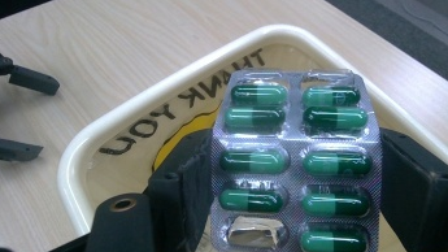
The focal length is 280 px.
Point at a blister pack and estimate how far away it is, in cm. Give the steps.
Pixel: (295, 153)
Edge pixels: (212, 164), (380, 166)
Apparent span = sqrt((380 - 212)**2 + (166 - 164)**2) = 168 px
Actual span ~ 5.3 cm
Depth = focal length * actual span / apparent span = 280 * 5.3 / 168 = 8.8 cm
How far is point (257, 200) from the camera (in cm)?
8.8
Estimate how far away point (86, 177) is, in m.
0.13
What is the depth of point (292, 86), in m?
0.11
